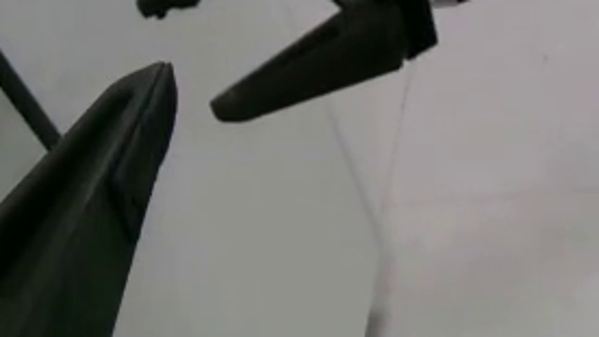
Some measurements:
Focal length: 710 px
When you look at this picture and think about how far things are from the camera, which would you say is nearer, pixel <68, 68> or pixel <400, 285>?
Pixel <68, 68>
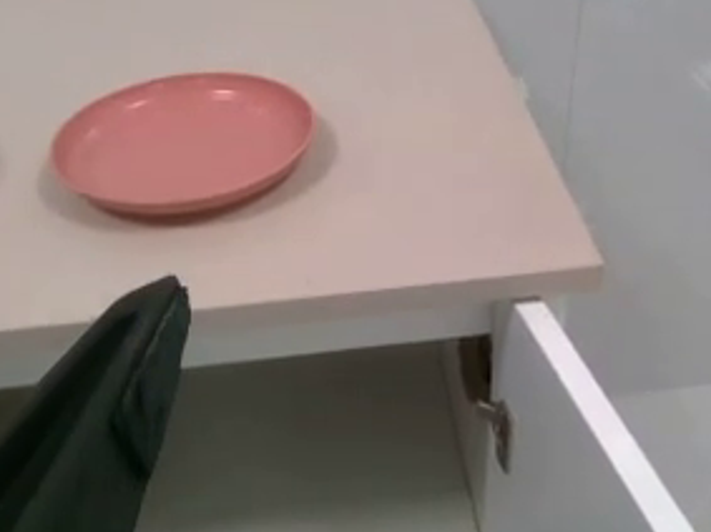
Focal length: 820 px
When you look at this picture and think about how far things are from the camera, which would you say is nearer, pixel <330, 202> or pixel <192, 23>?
Pixel <330, 202>
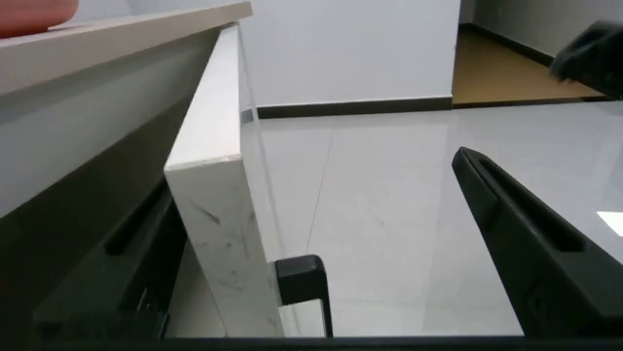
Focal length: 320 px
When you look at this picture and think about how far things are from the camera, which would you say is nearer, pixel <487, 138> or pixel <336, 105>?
Pixel <487, 138>
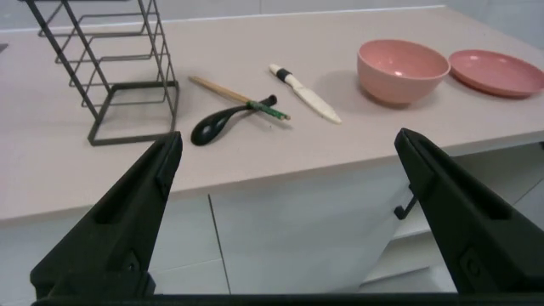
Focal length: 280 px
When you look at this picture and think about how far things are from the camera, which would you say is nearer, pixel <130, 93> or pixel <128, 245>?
Pixel <128, 245>
